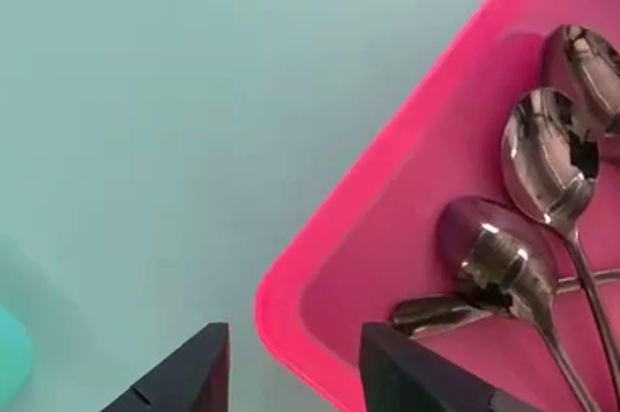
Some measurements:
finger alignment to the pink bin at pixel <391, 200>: 5 cm to the right, 0 cm up
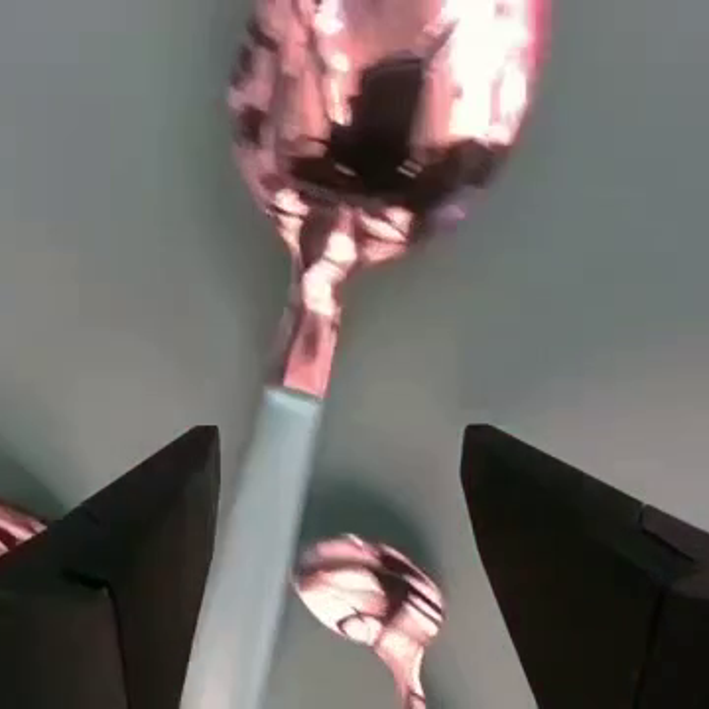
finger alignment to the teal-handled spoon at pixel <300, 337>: 1 cm to the left, 2 cm up
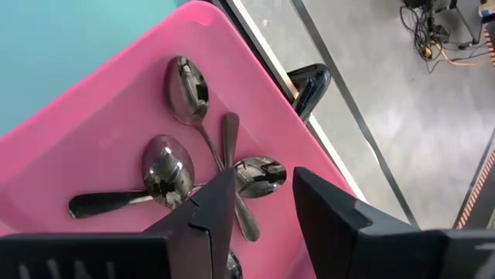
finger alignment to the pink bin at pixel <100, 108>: 12 cm to the left, 1 cm up
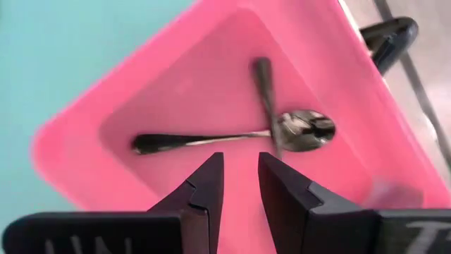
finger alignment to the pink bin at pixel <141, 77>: 7 cm to the left, 3 cm up
